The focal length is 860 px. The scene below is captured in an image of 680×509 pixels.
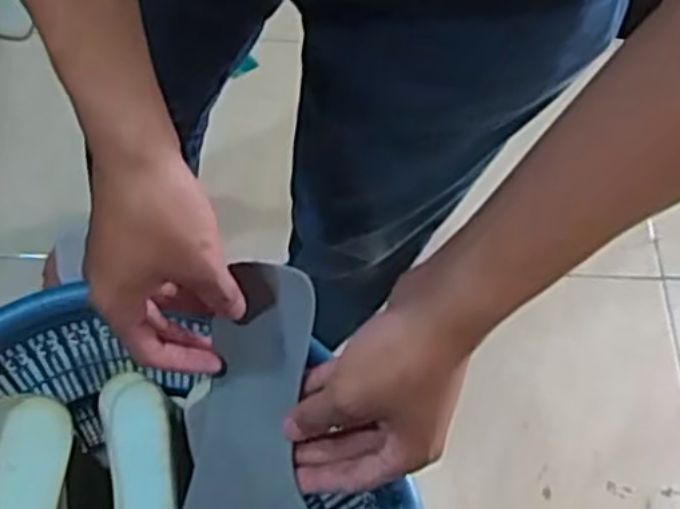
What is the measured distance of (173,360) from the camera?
1.574 ft

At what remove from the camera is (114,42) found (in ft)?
1.25

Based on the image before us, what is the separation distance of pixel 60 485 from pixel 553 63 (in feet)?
1.46

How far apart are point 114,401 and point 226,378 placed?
19.8 centimetres

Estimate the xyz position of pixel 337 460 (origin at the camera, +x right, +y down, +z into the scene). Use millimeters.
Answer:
(-4, 116, 497)

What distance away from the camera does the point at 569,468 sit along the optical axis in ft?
4.03

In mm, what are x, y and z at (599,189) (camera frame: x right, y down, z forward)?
(108, -28, 383)

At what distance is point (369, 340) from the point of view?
0.45 meters

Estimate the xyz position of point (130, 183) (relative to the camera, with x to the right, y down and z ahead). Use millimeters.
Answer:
(-102, -34, 402)

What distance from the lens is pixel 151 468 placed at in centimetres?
63.4

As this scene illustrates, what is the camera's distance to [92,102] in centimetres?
38.4

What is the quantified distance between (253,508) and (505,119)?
0.29 m

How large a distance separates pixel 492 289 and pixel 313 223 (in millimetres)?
356

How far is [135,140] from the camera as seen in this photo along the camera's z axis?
39.9 cm

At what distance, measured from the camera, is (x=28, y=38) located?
1374mm

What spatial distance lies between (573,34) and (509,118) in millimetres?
81

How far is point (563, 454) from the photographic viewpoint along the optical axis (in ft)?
4.05

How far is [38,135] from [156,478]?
0.86 metres
